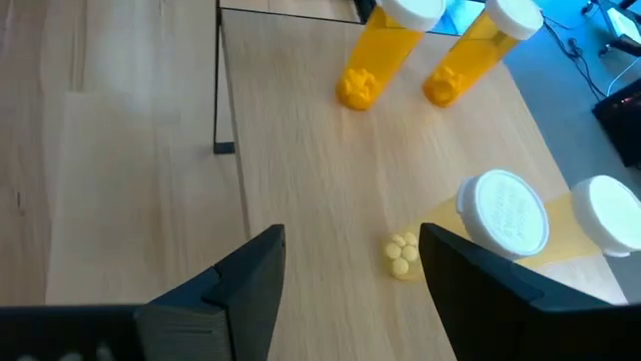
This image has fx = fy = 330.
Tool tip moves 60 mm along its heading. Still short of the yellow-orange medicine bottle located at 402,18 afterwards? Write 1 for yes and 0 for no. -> 0
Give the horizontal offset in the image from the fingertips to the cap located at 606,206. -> Right 0.080 m
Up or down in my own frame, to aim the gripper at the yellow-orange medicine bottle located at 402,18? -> Up
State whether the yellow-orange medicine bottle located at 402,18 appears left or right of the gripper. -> Right
